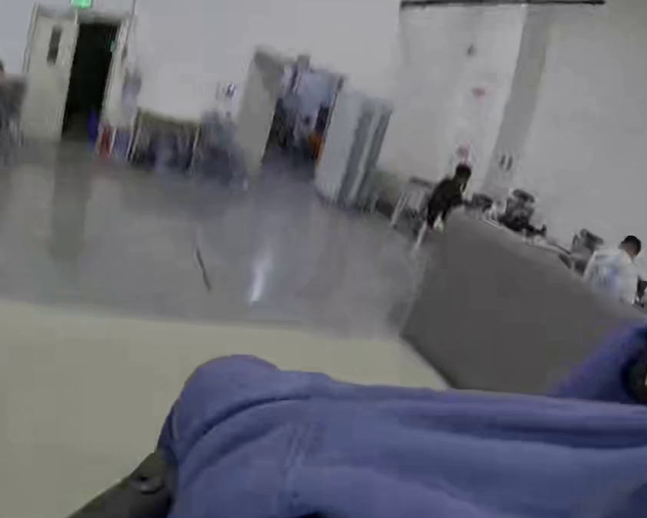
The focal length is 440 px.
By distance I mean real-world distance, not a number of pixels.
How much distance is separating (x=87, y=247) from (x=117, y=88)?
4.198 meters

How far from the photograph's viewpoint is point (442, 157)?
8.786 metres

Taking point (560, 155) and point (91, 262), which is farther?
point (560, 155)

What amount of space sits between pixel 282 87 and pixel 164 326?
21.420 feet

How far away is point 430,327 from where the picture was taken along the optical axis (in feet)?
4.859

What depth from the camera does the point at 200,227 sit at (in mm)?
3765

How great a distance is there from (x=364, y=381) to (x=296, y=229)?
11.805 feet

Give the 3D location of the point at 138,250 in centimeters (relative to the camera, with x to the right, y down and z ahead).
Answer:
(-128.7, -6.2, 284.2)

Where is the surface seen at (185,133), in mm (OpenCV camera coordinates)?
(-1956, -1868, 5986)

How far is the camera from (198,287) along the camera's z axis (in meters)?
2.618

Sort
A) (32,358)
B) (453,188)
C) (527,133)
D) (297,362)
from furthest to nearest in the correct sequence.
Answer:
(527,133)
(453,188)
(297,362)
(32,358)

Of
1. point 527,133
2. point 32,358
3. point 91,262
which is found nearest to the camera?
point 32,358

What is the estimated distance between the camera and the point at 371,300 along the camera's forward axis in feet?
11.204

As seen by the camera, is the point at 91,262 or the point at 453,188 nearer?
the point at 91,262

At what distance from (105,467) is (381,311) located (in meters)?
2.741

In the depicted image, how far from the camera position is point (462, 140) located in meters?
8.146

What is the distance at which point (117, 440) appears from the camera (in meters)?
0.696

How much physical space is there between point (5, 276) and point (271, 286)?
174.3cm

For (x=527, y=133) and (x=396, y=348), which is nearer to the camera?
(x=396, y=348)

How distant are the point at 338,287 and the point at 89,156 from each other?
165.17 inches

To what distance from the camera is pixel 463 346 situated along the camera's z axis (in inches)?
52.88

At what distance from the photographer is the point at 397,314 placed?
10.829 feet

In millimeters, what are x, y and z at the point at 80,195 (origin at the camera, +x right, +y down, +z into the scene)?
(-2250, -623, 3606)
